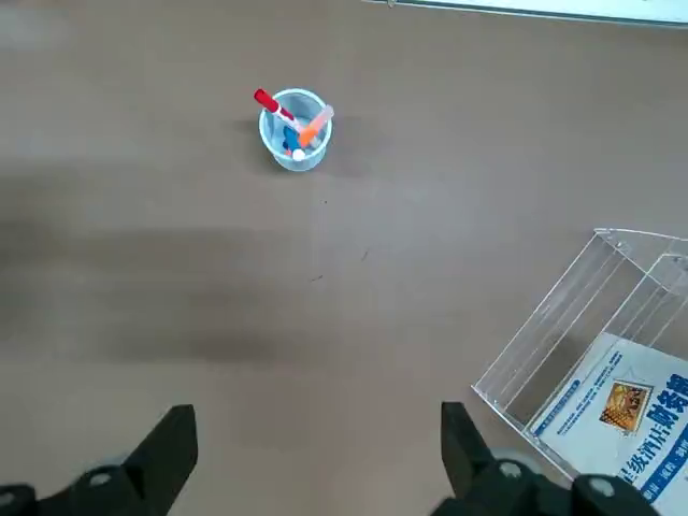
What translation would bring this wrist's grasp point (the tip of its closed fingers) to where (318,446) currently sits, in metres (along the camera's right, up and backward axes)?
(-0.032, -0.231, -0.478)

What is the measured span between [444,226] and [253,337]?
1.091ft

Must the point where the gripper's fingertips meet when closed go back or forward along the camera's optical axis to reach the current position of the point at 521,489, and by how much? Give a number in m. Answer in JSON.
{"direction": "back", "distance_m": 0.067}

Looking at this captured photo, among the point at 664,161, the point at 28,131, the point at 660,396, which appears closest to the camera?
the point at 660,396

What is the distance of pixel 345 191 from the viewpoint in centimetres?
62.2

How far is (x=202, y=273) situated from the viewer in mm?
616

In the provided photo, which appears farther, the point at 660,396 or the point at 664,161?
the point at 664,161

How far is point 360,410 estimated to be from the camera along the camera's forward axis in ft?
2.08

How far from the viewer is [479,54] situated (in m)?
0.62

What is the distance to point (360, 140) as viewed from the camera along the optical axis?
0.62 m

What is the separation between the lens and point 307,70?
61.4cm

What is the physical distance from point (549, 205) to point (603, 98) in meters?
0.18

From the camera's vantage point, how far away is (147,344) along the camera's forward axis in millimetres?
616

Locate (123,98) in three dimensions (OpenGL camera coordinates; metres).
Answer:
(-0.325, 0.236, -0.604)

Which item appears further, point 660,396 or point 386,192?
point 386,192

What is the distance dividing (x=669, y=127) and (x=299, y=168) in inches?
22.56

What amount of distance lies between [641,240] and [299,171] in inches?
20.92

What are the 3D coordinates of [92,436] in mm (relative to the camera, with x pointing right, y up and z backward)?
(-377, -265, -617)

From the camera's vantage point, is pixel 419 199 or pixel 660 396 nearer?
pixel 660 396

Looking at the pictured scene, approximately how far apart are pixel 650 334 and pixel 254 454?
2.104ft

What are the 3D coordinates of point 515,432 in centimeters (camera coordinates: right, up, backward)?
(26.5, -26.9, -64.4)

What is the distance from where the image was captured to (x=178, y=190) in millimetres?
612

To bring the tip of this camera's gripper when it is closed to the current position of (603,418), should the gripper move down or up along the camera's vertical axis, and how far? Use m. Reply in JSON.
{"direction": "down", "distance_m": 0.133}

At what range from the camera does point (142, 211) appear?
2.001 feet

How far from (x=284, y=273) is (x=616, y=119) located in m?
0.56

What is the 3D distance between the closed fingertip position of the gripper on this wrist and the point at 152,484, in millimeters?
63

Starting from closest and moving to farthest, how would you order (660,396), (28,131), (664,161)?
(660,396) → (28,131) → (664,161)
